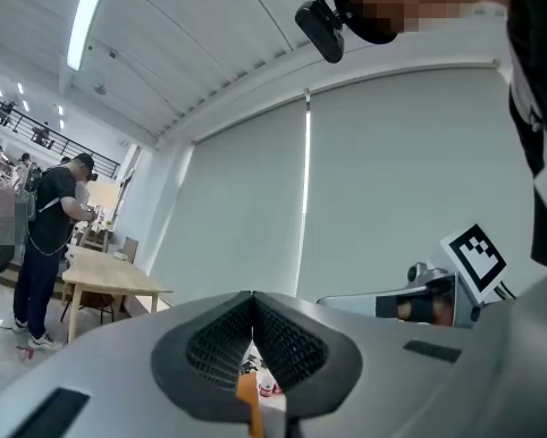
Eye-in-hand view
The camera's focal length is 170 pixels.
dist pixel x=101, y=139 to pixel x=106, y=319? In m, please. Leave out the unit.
6.99

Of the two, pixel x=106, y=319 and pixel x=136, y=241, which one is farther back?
pixel x=136, y=241

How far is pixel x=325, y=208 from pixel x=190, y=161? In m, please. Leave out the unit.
1.89

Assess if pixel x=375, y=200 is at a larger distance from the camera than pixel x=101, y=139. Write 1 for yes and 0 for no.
0

